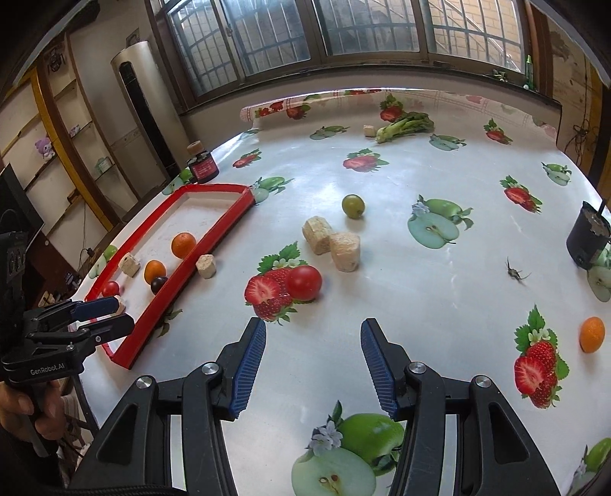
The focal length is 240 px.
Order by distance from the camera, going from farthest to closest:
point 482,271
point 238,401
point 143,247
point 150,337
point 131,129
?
point 131,129 → point 143,247 → point 150,337 → point 482,271 → point 238,401

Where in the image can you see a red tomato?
(304, 282)

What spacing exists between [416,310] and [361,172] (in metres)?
0.235

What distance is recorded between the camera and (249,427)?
14.5 centimetres

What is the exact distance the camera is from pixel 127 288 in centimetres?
28.5

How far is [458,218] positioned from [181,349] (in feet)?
1.112

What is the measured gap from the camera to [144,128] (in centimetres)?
131.6

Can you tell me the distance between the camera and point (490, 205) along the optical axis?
0.237m

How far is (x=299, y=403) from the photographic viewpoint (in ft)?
0.503

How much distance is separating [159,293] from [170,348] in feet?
0.205

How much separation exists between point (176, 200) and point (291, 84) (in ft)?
4.083

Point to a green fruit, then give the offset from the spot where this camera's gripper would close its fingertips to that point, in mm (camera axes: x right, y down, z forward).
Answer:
[353,206], offset (46, -99, 125)

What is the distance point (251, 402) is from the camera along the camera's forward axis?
15.9 cm

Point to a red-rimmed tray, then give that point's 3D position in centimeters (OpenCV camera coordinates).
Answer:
(225,219), at (-11.2, -5.5, 28.8)

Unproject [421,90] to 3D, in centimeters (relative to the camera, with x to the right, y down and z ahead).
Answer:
(25.6, -40.3, 39.6)

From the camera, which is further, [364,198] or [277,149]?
[277,149]

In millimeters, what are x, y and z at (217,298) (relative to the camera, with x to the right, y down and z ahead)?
(-102, 39, 237)

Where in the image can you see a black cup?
(590,239)

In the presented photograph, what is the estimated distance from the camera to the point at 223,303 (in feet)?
0.758

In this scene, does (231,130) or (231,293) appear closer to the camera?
(231,293)

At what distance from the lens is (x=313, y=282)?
198mm
